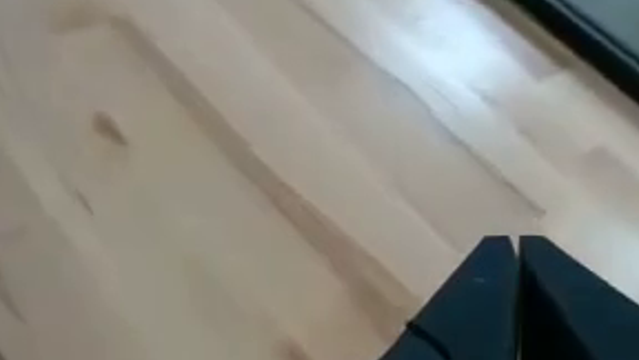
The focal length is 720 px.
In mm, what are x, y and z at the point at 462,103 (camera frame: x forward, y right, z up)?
(402, 81, 43)

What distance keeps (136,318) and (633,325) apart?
245 mm

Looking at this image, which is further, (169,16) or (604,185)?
(169,16)

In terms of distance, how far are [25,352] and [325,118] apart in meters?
0.17

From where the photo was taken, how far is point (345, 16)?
435 mm

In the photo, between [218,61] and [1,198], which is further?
[218,61]

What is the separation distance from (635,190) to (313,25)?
0.21 m

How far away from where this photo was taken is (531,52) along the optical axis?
0.45 m

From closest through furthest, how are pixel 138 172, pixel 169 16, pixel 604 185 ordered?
pixel 138 172 → pixel 604 185 → pixel 169 16

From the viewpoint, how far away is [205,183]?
1.112 ft

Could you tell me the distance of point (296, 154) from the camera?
358 millimetres

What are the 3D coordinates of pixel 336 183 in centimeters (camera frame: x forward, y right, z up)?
(35.0, 0.9, -0.1)

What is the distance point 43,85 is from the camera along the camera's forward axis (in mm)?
361

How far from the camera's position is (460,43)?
439 millimetres

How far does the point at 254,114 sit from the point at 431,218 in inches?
4.02

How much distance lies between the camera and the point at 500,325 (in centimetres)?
7.4

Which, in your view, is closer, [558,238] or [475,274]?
[475,274]

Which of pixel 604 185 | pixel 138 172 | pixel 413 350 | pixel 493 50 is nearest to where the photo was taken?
pixel 413 350

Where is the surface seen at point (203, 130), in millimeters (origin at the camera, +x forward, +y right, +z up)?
(359, -53, 24)

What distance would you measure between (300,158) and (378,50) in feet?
0.33

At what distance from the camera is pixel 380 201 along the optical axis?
1.139 feet

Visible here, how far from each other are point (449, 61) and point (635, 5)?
1996 mm

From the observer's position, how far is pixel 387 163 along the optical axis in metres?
0.36
